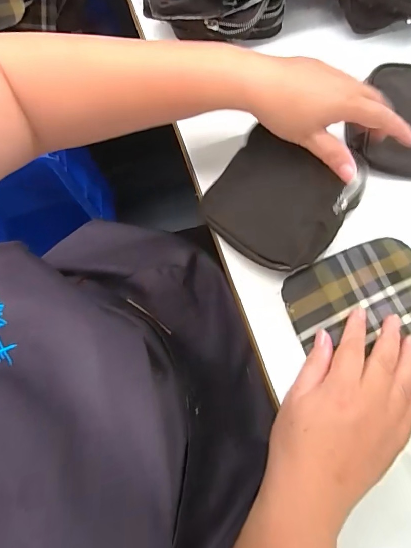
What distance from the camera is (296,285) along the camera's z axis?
347 mm

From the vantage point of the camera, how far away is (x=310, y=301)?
13.61 inches

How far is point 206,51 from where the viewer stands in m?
0.26

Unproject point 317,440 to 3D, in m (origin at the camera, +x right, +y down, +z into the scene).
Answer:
(0.080, 0.109, 0.284)

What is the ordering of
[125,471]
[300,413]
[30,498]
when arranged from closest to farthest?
[30,498]
[125,471]
[300,413]

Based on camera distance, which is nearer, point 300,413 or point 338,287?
point 300,413

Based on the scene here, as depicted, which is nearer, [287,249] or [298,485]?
[298,485]

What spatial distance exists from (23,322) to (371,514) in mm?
299

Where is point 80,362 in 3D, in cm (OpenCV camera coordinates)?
(-8.1, 5.2, 26.7)

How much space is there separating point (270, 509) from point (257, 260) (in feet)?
0.58

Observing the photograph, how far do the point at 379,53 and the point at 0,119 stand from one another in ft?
1.41

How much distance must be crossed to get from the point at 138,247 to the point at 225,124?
24.2cm

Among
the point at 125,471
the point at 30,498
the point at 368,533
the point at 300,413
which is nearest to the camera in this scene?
the point at 30,498

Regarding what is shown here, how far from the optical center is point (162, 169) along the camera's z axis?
40.45 inches

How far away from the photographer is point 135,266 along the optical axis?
502mm

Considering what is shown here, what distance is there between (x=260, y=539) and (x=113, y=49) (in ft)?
1.22

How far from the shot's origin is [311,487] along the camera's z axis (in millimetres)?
282

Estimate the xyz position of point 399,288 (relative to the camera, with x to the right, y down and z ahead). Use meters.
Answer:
(0.183, 0.008, 0.346)

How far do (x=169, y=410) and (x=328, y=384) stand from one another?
17.3cm

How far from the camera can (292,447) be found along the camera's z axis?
290 millimetres

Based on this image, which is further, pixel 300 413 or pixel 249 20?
pixel 249 20

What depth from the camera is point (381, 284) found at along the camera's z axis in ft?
1.14

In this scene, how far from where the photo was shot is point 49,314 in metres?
0.26
